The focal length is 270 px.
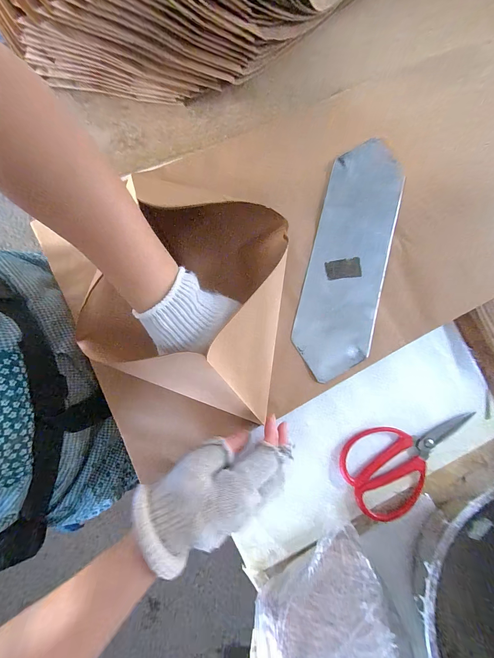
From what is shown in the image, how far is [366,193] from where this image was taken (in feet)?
1.243

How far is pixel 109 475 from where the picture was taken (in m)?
0.359

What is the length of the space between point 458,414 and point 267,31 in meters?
0.556

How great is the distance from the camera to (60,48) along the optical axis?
344 millimetres

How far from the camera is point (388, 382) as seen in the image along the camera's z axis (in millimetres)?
347

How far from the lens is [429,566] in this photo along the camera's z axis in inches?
9.85

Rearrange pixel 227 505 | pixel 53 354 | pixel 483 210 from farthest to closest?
1. pixel 483 210
2. pixel 53 354
3. pixel 227 505

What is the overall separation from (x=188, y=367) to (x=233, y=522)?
13.7cm

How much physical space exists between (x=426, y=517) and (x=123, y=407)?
1.245 feet

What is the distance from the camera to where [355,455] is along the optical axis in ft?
1.087

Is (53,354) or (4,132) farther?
(53,354)

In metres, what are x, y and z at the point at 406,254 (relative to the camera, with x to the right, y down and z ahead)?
(0.216, -0.102, 0.371)

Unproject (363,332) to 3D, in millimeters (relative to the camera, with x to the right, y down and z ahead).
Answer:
(149, 4, 349)

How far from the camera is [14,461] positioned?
25.7 cm

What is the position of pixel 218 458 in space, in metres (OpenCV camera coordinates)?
(-0.027, 0.120, 0.252)

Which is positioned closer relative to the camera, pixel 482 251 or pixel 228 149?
pixel 482 251

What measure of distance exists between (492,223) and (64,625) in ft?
2.060

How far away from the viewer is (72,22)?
0.311 metres

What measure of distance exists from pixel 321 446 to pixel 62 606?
0.275 meters

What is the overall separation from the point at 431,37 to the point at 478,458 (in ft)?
2.129

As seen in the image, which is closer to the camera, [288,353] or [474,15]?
[288,353]

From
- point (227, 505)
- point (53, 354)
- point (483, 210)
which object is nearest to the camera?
point (227, 505)

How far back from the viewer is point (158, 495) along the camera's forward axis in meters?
0.241
